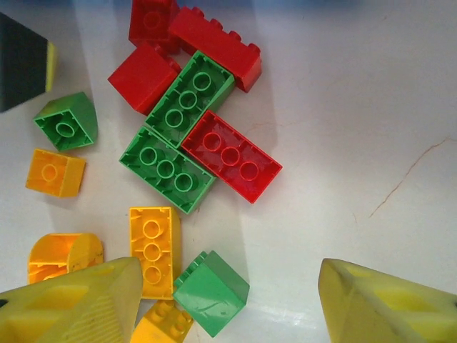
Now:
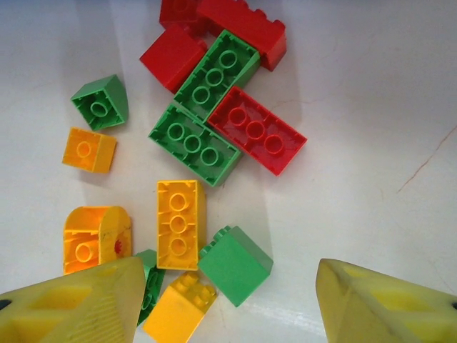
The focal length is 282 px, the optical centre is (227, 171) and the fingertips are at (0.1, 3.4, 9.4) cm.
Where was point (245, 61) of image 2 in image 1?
[219, 84]
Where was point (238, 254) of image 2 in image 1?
[214, 283]
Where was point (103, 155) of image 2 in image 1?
[70, 179]
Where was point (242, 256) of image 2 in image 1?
[218, 285]
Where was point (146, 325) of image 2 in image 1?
out of view
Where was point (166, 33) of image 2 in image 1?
[137, 52]
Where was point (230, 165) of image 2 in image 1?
[206, 191]
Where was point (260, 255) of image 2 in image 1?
[236, 280]
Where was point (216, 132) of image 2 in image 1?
[190, 158]
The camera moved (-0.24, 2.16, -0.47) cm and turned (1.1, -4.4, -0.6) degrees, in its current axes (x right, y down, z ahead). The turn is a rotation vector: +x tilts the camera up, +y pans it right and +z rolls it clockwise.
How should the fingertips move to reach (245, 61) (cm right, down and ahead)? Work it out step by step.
Match in image 1: (219, 84)
Lens distortion: small
With the camera's turn undone = (219, 84) rotated by (-1.1, 4.4, 0.6) degrees = (242, 90)
Shift in y = 90 - 61 = 29 px
Pixels from centre = 90 - 171 = -81 px
Depth = (focal length × move down - pixels from centre × move ahead) / shift = (282 × 2.16 - (-81) × (-0.47)) / 29 = (609.12 - 38.07) / 29 = 571.05 / 29 = 19.7 cm
Right of the camera = (x - centre x) × depth / focal length = (245 - 227) × 19.7 / 282 = 1.3 cm
Down from the camera = (y - centre y) × depth / focal length = (61 - 171) × 19.7 / 282 = -7.7 cm
From the fingertips = (right, down, depth) - fingertips = (1.3, -7.7, 19.7) - (0.1, 3.4, 9.4) = (1.2, -11.1, 10.3) cm
Between the fingers? no
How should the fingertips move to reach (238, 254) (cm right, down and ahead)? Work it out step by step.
Match in image 1: (214, 283)
Lens distortion: small
With the camera's turn undone = (214, 283) rotated by (-1.1, 4.4, 0.6) degrees = (234, 289)
Shift in y = 289 - 254 = 35 px
Pixels from centre = 289 - 171 = 118 px
Depth = (focal length × move down - pixels from centre × move ahead) / shift = (282 × 2.16 - 118 × (-0.47)) / 35 = (609.12 - (-55.46)) / 35 = 664.58 / 35 = 19.0 cm
Right of the camera = (x - centre x) × depth / focal length = (238 - 227) × 19.0 / 282 = 0.7 cm
Down from the camera = (y - centre y) × depth / focal length = (254 - 171) × 19.0 / 282 = 5.6 cm
From the fingertips = (right, down, depth) - fingertips = (0.7, 5.6, 19.0) - (0.1, 3.4, 9.4) = (0.6, 2.2, 9.6) cm
Between the fingers? no
